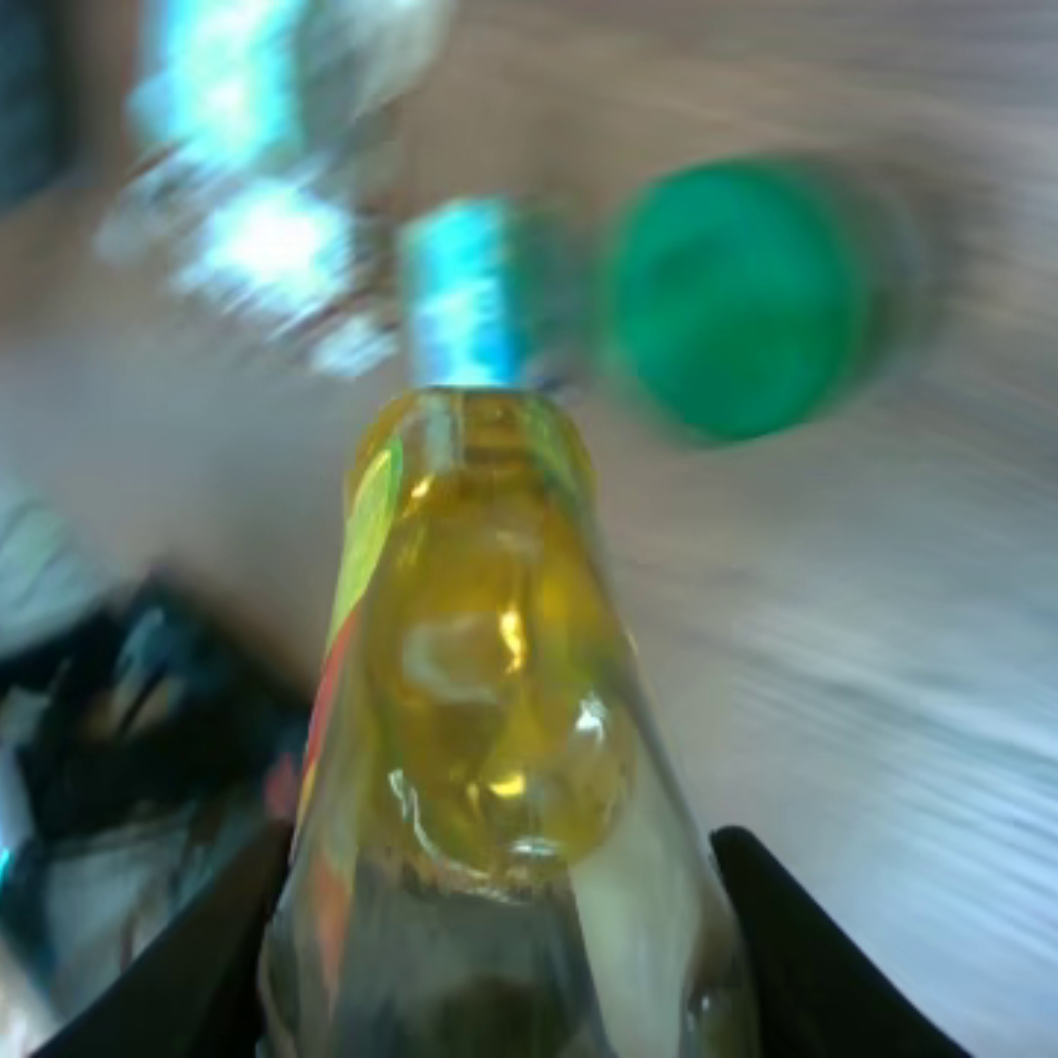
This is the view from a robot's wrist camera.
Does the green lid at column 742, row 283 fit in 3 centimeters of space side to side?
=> Nope
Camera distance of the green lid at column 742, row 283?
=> Roughly 21.1 centimeters
